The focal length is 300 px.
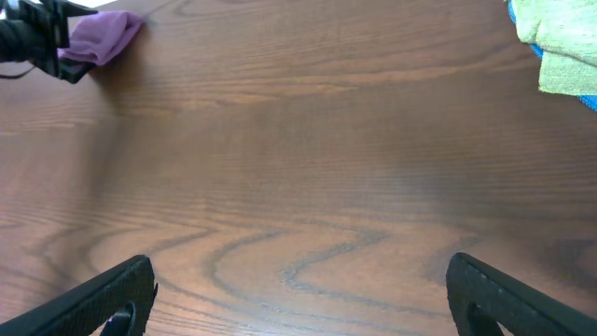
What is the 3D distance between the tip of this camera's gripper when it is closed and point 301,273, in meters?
0.22

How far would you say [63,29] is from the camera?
0.46m

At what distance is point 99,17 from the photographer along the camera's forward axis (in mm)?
560

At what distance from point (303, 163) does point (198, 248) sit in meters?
0.16

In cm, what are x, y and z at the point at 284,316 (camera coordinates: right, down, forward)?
(-1.0, 14.6, 29.3)

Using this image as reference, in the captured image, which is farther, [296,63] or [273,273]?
[296,63]

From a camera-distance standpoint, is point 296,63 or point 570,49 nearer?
point 570,49

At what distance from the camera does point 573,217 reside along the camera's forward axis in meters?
0.25

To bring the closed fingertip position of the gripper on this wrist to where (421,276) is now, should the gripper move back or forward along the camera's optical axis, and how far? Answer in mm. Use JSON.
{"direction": "forward", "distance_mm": 174}

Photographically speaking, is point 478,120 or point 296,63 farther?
point 296,63

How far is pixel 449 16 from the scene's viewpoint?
1.221 feet

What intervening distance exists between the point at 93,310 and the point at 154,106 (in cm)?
47.8

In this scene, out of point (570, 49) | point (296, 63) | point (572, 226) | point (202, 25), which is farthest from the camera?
point (202, 25)

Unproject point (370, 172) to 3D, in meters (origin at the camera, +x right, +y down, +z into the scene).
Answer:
(0.080, 0.006, 0.324)

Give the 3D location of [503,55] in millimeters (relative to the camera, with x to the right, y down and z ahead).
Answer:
(227, -121, 328)

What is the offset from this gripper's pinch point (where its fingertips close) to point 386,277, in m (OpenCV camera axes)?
(0.084, 0.068, 0.183)

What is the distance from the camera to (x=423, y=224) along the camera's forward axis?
0.29 m

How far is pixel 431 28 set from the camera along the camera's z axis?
37.4 cm

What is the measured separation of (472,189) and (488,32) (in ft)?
0.64

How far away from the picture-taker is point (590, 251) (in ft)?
0.78

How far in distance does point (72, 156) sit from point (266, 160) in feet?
1.21

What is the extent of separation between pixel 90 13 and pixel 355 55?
0.45 m

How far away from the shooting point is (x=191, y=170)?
1.344 ft

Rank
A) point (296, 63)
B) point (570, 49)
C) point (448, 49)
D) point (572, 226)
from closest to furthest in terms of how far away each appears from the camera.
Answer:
point (572, 226), point (570, 49), point (448, 49), point (296, 63)

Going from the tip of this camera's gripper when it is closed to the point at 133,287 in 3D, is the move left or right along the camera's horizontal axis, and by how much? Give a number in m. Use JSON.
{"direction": "left", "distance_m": 0.046}

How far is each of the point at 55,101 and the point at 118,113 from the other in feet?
0.66

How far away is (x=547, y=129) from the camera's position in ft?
0.93
